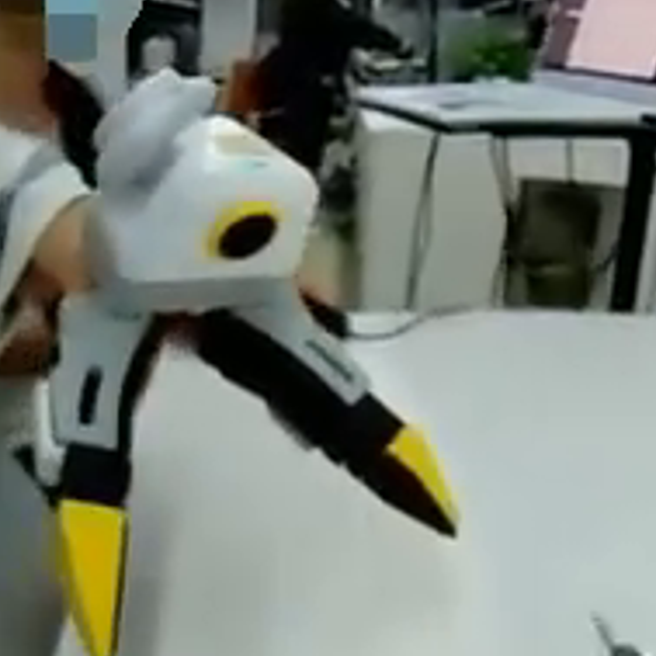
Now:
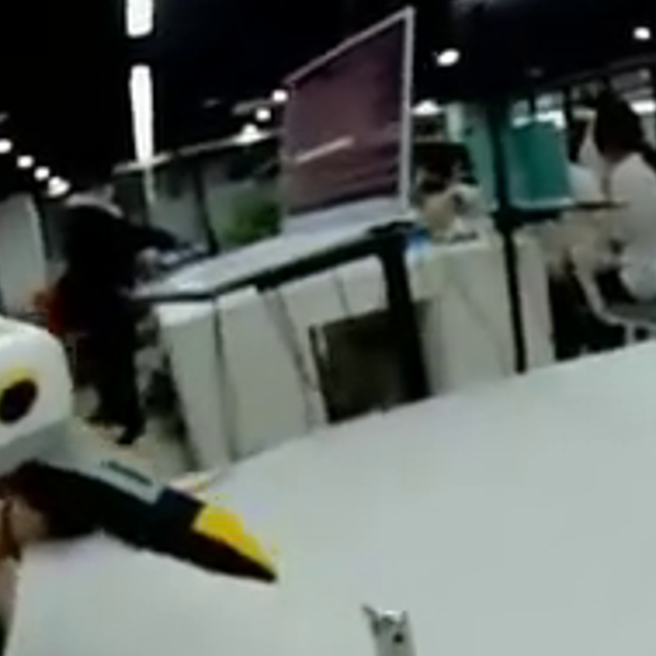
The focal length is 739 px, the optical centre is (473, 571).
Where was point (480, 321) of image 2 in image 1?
out of view
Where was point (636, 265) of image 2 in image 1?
out of view
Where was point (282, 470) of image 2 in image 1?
[473, 343]
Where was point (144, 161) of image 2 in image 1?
out of view
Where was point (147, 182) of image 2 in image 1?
out of view
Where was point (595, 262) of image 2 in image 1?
out of view
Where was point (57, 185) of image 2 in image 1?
out of view
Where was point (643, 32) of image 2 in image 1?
out of view
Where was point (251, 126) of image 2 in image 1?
out of view
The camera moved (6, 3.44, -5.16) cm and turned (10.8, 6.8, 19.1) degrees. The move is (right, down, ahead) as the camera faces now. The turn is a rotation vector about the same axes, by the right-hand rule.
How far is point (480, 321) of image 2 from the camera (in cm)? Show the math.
Match in image 1: out of view, so can't triangulate
Estimated depth ≈ 207.6 cm
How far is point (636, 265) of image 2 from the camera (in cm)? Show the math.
Match in image 1: out of view, so can't triangulate
Estimated depth ≈ 216.4 cm
